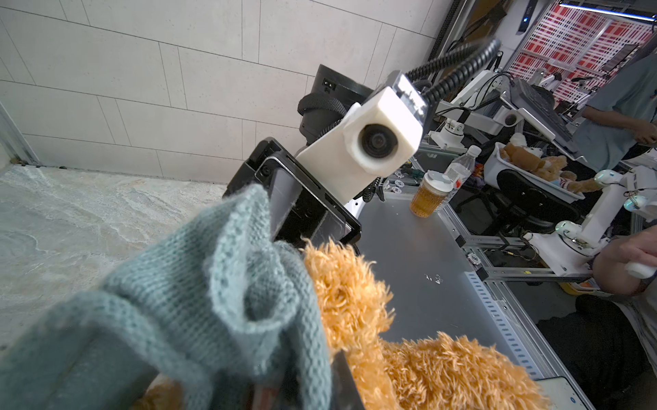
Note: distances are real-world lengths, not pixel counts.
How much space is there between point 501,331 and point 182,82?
96.2cm

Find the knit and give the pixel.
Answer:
(213, 301)

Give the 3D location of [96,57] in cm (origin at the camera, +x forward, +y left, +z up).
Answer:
(50.0, 48.0, 33.0)

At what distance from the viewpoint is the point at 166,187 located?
632 millimetres

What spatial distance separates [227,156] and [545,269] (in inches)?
41.41

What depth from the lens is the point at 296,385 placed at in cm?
6.3

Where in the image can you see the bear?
(444, 372)

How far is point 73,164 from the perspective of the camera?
64.8 centimetres

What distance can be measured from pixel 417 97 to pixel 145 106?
69.4 centimetres

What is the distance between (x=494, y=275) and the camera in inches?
25.94

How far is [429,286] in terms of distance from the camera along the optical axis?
598 millimetres

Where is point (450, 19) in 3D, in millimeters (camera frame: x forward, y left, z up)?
(531, -309, 431)

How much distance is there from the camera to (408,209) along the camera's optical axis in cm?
80.3

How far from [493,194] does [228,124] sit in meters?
1.446

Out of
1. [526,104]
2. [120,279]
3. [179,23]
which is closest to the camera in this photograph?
[120,279]

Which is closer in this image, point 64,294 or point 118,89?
point 64,294

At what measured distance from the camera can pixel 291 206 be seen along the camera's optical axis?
142mm

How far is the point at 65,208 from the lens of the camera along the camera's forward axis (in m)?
0.523

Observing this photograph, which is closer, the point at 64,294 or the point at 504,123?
the point at 64,294
